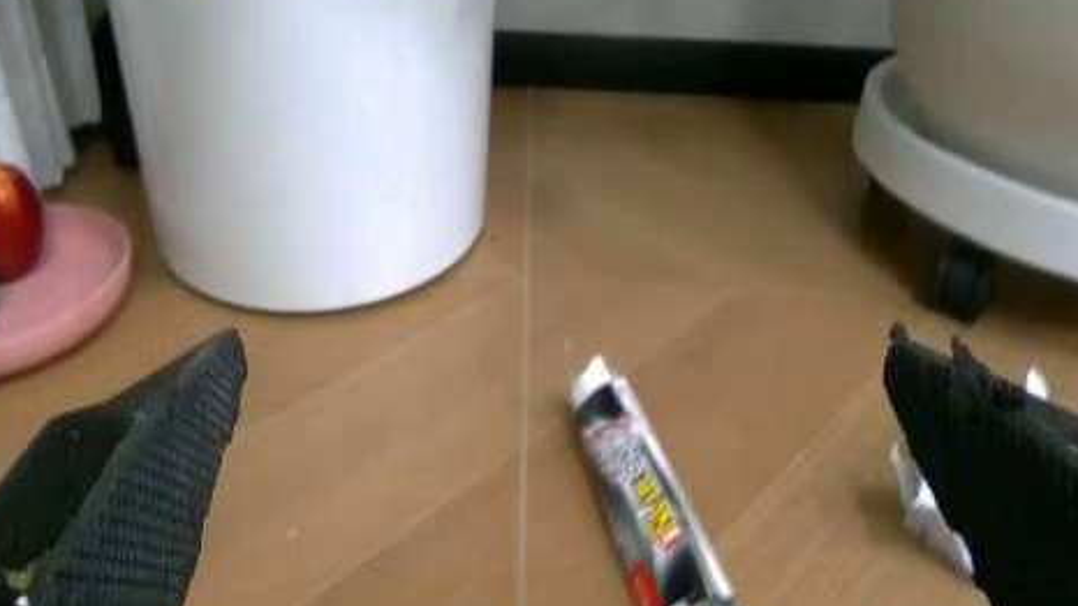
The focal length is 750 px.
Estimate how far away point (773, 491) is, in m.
0.532
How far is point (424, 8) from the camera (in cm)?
60.0
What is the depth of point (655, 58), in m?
1.062
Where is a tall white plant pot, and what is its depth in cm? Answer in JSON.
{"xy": [294, 12], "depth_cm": 55.8}
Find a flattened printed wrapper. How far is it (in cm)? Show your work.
Pixel: (655, 519)
Endpoints: (606, 528), (689, 497)
Size in pixels = sqrt((689 - 606)^2 + (528 - 497)^2) = 89 px
Actual size: about 5.5 cm
Depth = focal length * actual size / size in pixels = 750 * 5.5 / 89 = 46.3 cm
